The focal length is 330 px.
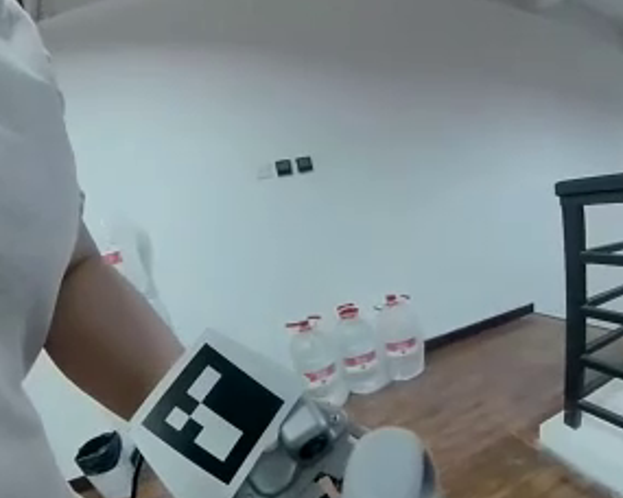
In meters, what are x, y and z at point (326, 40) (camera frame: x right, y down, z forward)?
(0.038, -1.367, 2.150)

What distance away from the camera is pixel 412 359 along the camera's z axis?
194.5cm

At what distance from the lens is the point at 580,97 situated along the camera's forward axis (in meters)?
2.579

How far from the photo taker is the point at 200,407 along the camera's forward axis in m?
0.160

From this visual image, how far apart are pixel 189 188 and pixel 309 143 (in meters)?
0.750

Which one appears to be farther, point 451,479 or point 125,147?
point 125,147

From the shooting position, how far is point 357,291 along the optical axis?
2.162 m

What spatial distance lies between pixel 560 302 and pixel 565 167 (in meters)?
1.279

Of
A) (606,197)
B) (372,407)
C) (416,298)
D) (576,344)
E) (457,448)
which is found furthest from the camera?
(416,298)

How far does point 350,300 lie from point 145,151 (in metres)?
1.517

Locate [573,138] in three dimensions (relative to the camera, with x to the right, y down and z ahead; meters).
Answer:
(2.324, -1.203, 2.545)

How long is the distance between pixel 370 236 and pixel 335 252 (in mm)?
254

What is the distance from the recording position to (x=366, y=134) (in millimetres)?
2199

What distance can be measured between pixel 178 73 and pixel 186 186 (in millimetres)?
694

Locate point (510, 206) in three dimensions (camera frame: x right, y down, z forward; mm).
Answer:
(1543, -416, 2394)

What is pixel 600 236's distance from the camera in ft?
8.183

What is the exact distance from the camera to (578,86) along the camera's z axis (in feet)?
8.440

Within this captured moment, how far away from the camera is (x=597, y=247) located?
0.868 meters

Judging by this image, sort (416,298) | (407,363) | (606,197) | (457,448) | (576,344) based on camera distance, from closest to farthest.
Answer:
1. (606,197)
2. (576,344)
3. (457,448)
4. (407,363)
5. (416,298)

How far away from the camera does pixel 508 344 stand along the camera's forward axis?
6.631ft

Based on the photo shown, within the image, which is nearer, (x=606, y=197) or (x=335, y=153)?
(x=606, y=197)

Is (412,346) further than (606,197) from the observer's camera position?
Yes

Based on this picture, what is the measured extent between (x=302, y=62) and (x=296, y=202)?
89.7cm
